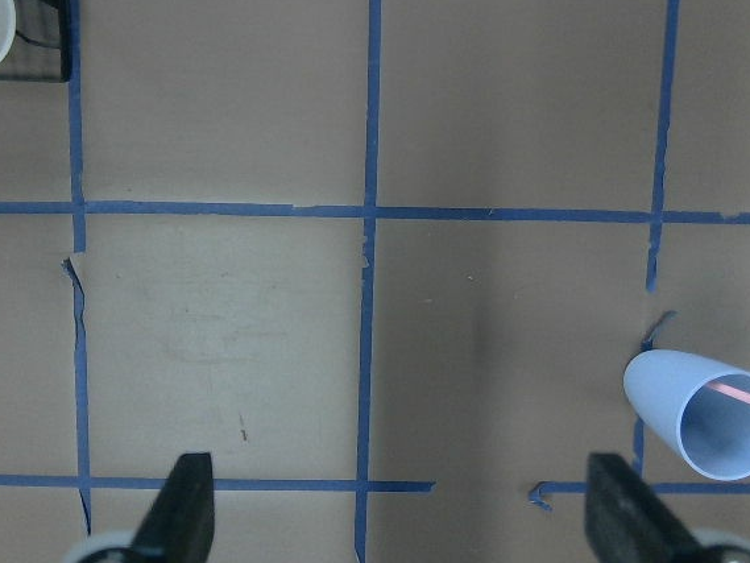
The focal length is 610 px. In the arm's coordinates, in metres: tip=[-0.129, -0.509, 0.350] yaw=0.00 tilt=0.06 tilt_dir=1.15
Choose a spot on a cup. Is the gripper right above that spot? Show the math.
Cup: at (715, 430)
Spot straight below the gripper: (356, 292)
Gap right in the picture ≈ 0.278 m
Gap up in the picture ≈ -0.111 m
Picture right, in the arm's axes = (cos(yaw), sin(yaw)) = (cos(0.00), sin(0.00)) = (1.000, 0.000)
Picture up, in the arm's axes = (-sin(yaw), cos(yaw)) = (0.000, 1.000)
Move = gap right × picture right + gap up × picture up = 0.278 × (1.000, 0.000) + (-0.111) × (0.000, 1.000) = (0.278, -0.111) m
Target = tip + move = (-0.129, -0.509) + (0.278, -0.111) = (0.149, -0.620) m
Length of the move = √(0.278² + (-0.111)²) = 0.299 m
Lined up (within 0.02 m)? 0.299 ≥ 0.02, so no
